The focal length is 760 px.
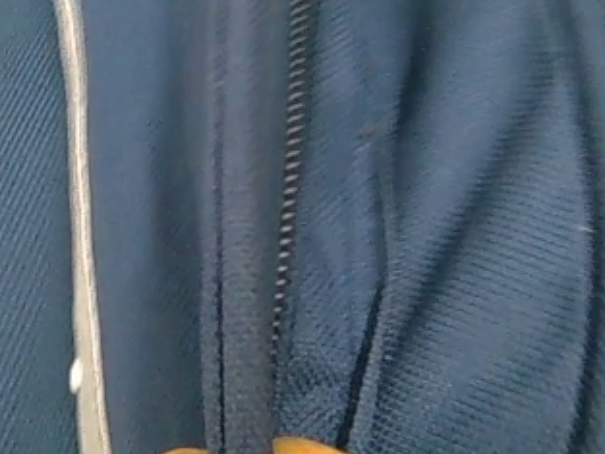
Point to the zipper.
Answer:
(294, 147)

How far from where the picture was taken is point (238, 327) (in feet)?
0.258

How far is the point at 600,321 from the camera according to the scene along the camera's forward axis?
138 mm

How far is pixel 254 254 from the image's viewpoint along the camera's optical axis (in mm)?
82

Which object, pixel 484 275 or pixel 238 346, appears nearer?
pixel 238 346

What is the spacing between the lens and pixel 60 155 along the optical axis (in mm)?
152

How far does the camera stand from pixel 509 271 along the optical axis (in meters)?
0.138

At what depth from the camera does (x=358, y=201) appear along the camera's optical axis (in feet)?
0.464

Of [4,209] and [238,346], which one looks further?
[4,209]

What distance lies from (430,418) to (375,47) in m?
0.075

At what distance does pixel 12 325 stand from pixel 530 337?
9.7cm

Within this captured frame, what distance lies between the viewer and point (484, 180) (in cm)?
14.5

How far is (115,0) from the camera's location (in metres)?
0.139

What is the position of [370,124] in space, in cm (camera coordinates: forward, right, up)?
(14.9, 1.3, 2.0)

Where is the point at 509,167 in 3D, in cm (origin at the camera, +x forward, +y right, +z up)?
(14.6, 3.8, 1.1)

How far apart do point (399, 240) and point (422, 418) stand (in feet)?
0.102
